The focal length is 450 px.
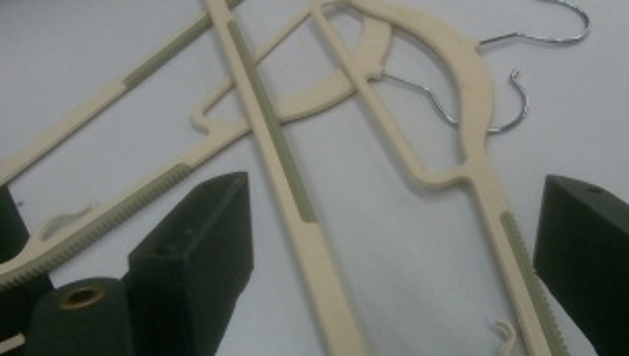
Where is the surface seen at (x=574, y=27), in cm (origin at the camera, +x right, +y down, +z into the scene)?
(15.2, -8.8, 24.4)

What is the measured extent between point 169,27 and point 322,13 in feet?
0.320

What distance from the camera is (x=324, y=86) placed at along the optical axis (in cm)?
23.6

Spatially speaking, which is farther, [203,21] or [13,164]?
[203,21]

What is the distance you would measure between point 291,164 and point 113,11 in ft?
0.622

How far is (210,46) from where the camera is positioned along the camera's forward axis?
27.2 cm

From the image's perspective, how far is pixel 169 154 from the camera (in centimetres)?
22.5

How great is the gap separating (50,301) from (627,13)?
30.9cm

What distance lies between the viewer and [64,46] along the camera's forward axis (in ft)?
0.947

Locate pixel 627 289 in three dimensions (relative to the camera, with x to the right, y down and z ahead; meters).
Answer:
(0.052, 0.019, 0.070)

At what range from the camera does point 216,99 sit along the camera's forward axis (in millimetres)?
241

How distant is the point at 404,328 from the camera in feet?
0.528

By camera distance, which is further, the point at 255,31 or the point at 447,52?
the point at 255,31

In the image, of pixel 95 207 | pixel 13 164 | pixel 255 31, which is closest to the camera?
pixel 95 207

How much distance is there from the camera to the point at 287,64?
25.3 centimetres

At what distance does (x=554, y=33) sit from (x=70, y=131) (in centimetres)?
27.1

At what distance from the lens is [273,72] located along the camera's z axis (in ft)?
0.821

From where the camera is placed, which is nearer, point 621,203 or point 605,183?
point 621,203

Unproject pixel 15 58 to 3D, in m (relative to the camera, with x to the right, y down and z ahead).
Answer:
(-0.183, -0.074, 0.287)

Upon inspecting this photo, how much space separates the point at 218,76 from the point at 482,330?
0.188 m

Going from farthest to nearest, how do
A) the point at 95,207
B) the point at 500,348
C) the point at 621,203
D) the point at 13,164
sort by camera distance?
the point at 13,164, the point at 95,207, the point at 500,348, the point at 621,203

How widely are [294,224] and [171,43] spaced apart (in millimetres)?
148

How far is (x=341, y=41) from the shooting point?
0.256m
